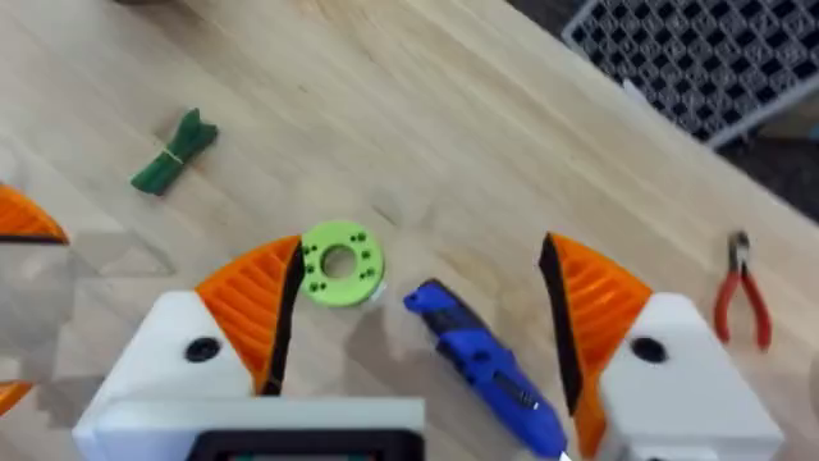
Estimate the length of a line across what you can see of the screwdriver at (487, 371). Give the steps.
Actual span: about 5.2 cm
Opposite edges: (471, 386), (511, 350)
Span in pixels = sqrt((511 - 471)^2 + (386 - 350)^2) = 54 px
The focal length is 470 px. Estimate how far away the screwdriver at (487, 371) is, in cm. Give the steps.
Distance = focal length * actual span / span in pixels = 470 * 5.2 / 54 = 45.3 cm
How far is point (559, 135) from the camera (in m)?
0.551
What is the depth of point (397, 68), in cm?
55.4
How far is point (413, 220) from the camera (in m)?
0.508
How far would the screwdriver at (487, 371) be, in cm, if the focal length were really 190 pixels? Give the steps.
Distance = focal length * actual span / span in pixels = 190 * 5.2 / 54 = 18.3 cm
